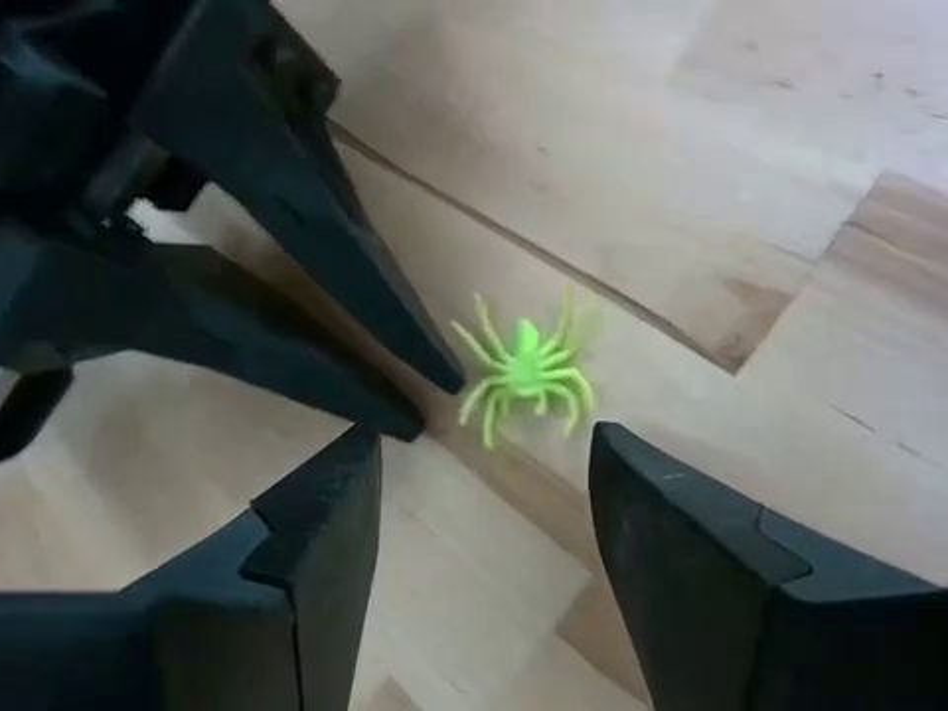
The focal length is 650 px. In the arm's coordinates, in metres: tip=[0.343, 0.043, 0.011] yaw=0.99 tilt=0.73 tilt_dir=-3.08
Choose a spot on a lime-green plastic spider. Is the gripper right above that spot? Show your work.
Lime-green plastic spider: pixel (536, 374)
Spot straight below the gripper: (542, 467)
Error right in the picture ≈ 0.000 m
Error up in the picture ≈ 0.018 m
Picture right, in the arm's axes = (cos(yaw), sin(yaw)) = (cos(0.99), sin(0.99)) = (0.549, 0.836)
Picture up, in the arm's axes = (-sin(yaw), cos(yaw)) = (-0.836, 0.549)
Move = error right × picture right + error up × picture up = 0.000 × (0.549, 0.836) + 0.018 × (-0.836, 0.549) = (-0.015, 0.010) m
Goal = tip + move = (0.343, 0.043) + (-0.015, 0.010) = (0.328, 0.053) m
Length of the move = √((-0.015)² + 0.010²) = 0.018 m
Lined up (within 0.02 m)? 0.018 < 0.02, so yes
